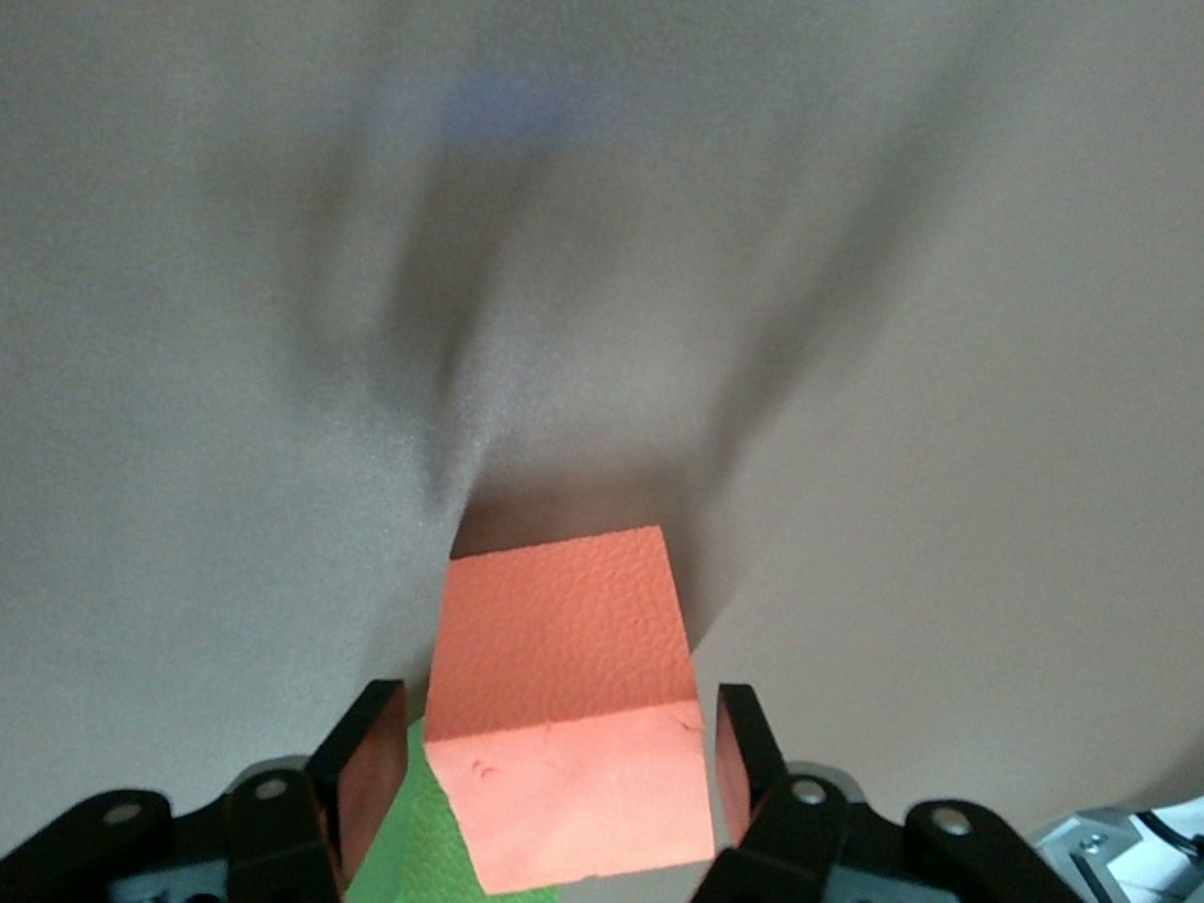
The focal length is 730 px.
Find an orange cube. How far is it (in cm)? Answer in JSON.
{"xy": [570, 727], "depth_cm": 14.3}
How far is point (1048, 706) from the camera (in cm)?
25.4
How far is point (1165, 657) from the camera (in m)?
0.24
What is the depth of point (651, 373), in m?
0.17
